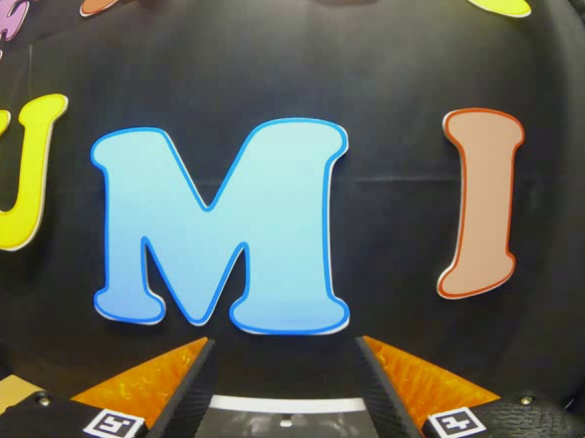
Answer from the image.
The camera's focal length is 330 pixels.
depth of the surface at (x=238, y=223)
Measure in cm. A rough figure will do. Write numbers in words. thirty-seven centimetres
Let me check the distance from the surface at (x=173, y=93) to the surface at (x=294, y=335). Measure in cm. A rough figure will do. Write numbers in words. forty centimetres
Along the viewing direction, how far away is the surface at (x=294, y=335)? Measure in cm. A rough figure will do. Write numbers in words. thirty-eight centimetres
need distance the surface at (x=164, y=115) to the surface at (x=327, y=194)
Measure in cm. A rough figure will do. Write numbers in words. twenty-four centimetres
dist the surface at (x=139, y=335) to the surface at (x=426, y=173)? Measure in cm. A rough figure will do. Write numbers in words. forty-seven centimetres
